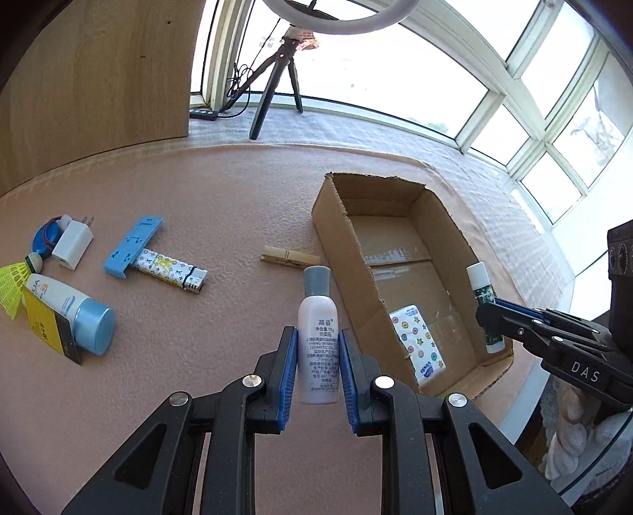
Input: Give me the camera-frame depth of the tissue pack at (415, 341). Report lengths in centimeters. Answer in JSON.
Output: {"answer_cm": 21.0}
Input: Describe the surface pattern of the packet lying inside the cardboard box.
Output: It is white with small colourful printed figures scattered over it.
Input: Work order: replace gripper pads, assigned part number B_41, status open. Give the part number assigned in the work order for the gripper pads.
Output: B_41
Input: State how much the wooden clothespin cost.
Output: The photo can't show what the clothespin cost.
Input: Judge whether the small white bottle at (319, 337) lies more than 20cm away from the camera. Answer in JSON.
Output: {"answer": false}
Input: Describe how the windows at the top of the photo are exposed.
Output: Very bright and overexposed
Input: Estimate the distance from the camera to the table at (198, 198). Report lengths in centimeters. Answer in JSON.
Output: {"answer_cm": 25.9}
